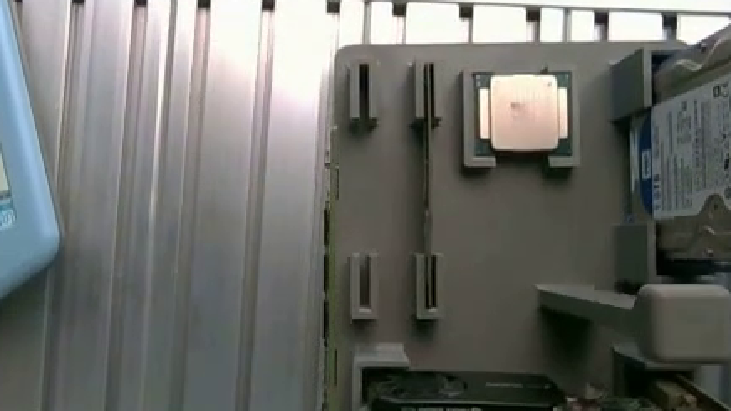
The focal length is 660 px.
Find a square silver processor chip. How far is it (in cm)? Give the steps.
Pixel: (523, 114)
Edge pixels: (478, 113), (567, 113)
Apparent size = 567 - 478 = 89 px
True size ≈ 4.9 cm
Distance = focal length · true size / apparent size = 660 · 4.9 / 89 = 36.3 cm
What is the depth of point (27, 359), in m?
0.402
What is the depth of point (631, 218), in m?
0.375
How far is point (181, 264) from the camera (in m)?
0.398
